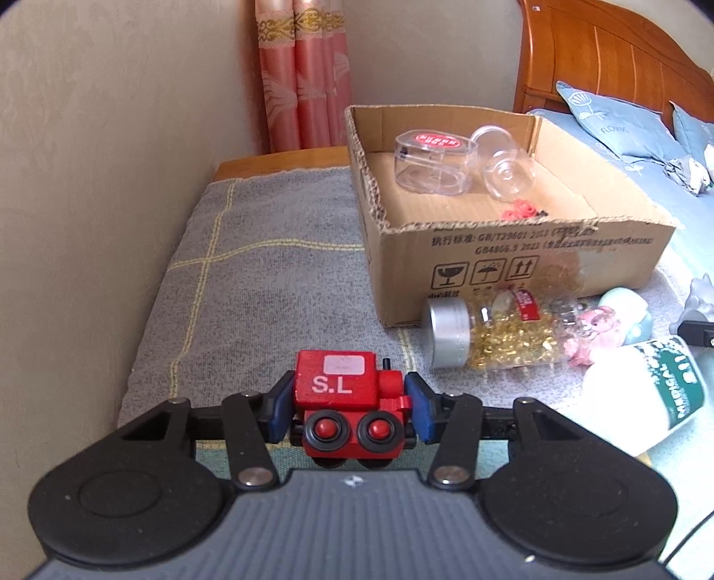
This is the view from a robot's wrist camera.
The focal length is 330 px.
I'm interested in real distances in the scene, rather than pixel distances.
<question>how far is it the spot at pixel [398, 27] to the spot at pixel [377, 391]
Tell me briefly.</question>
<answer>Estimated: 1339 mm.</answer>
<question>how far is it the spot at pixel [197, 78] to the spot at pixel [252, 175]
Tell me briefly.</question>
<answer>Estimated: 157 mm.</answer>
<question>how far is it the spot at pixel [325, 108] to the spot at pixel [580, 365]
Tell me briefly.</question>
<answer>Estimated: 656 mm.</answer>
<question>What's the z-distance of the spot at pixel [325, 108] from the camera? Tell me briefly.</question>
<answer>616 mm from the camera.</answer>
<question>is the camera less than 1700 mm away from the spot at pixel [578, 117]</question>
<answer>yes</answer>
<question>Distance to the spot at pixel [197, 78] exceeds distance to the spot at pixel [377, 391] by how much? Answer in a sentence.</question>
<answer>The gap is 186 mm.</answer>
